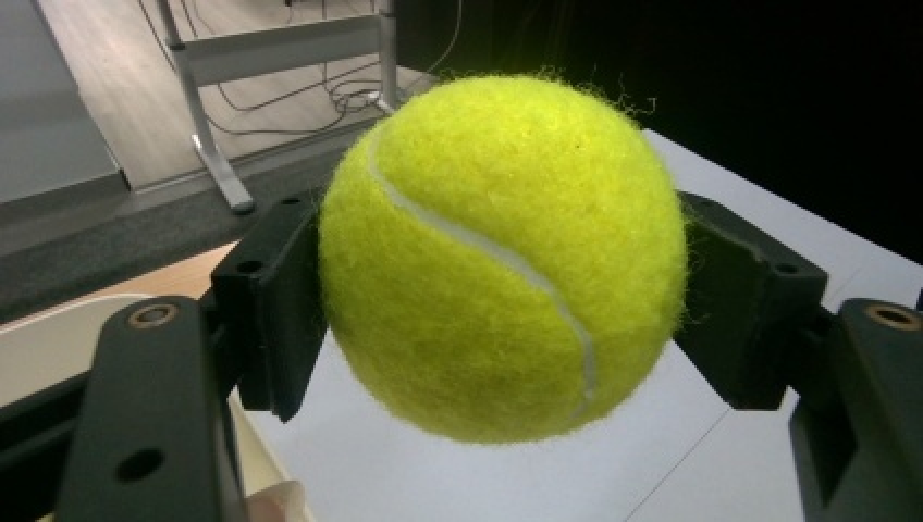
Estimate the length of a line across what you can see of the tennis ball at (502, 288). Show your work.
Actual size ≈ 6.4 cm
Edges: (502, 77), (502, 442)
Apparent size = 442 − 77 = 365 px
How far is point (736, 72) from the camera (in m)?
1.148
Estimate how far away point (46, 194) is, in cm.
141.2
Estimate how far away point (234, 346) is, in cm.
8.0
